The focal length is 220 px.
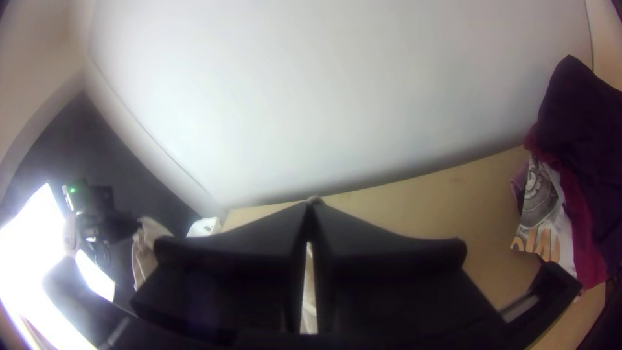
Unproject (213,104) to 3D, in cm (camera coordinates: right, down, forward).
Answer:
(-34.1, -15.3, 71.0)

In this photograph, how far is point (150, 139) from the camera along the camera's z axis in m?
1.08

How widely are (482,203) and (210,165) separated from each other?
1.07 m

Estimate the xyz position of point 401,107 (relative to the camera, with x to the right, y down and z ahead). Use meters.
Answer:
(0.223, -0.103, 0.517)

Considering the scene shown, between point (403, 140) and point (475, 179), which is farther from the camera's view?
point (403, 140)

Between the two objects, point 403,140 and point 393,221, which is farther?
point 403,140

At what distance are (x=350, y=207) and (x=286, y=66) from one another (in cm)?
40.2

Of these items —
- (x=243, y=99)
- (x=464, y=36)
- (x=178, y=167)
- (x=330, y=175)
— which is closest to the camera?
(x=464, y=36)

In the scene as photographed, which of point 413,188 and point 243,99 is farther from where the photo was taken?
point 243,99

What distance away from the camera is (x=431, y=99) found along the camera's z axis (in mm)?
476

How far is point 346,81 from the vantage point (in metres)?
0.52

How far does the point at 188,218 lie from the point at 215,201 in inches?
24.31

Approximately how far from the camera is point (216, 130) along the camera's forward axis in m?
0.80

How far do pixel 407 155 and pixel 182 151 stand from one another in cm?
103.3

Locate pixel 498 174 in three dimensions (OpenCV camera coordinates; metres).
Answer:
(0.406, 0.057, 0.355)

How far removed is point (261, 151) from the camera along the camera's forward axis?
79.8 centimetres

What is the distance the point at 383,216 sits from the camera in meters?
0.49

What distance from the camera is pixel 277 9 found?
43.5 cm

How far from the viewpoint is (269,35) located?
489mm

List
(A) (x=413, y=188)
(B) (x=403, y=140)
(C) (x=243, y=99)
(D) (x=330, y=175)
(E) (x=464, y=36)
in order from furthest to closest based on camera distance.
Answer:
(D) (x=330, y=175)
(C) (x=243, y=99)
(B) (x=403, y=140)
(A) (x=413, y=188)
(E) (x=464, y=36)

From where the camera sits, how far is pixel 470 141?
0.51 metres

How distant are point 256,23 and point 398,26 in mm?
329

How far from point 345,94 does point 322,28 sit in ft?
0.58
